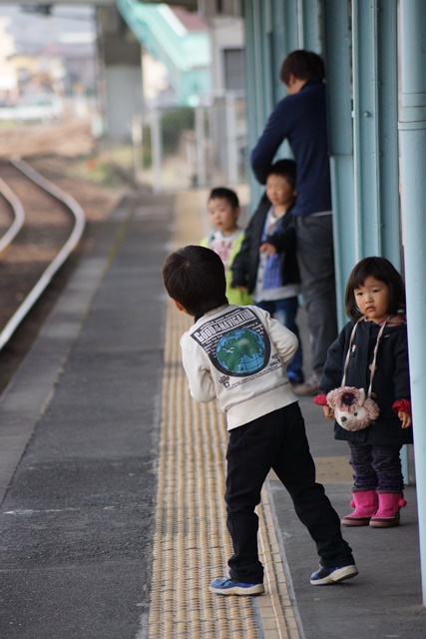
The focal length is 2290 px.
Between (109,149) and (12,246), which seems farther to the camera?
(109,149)

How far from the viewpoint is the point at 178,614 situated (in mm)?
7605

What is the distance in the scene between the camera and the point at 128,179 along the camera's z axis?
6144cm

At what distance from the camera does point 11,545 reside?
30.1 feet

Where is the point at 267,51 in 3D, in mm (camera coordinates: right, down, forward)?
(525, -2564, 21875)

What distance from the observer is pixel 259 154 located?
13148 millimetres

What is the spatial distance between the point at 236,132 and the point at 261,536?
43775 millimetres

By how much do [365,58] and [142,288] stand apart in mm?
13719

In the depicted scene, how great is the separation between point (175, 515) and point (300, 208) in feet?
12.7

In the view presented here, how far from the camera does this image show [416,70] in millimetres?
6945

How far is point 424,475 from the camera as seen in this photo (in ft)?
23.7

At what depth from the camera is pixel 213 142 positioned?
56.3 metres

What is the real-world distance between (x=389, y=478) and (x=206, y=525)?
93cm

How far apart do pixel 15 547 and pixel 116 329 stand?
10.4 meters

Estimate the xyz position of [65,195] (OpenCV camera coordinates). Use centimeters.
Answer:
(-336, -282, 5194)

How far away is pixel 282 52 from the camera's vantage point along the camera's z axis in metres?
19.8

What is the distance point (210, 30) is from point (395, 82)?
51112 millimetres

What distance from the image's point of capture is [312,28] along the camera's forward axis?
53.8 ft

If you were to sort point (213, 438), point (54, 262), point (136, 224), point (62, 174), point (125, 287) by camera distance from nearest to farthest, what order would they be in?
point (213, 438)
point (125, 287)
point (54, 262)
point (136, 224)
point (62, 174)

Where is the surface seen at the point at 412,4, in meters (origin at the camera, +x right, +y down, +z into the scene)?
(0.60, -0.95, 6.88)

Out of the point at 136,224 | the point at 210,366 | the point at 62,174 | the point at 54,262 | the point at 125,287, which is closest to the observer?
the point at 210,366

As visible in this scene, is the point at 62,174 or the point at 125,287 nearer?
the point at 125,287

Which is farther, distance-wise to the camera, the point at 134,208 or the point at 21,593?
the point at 134,208
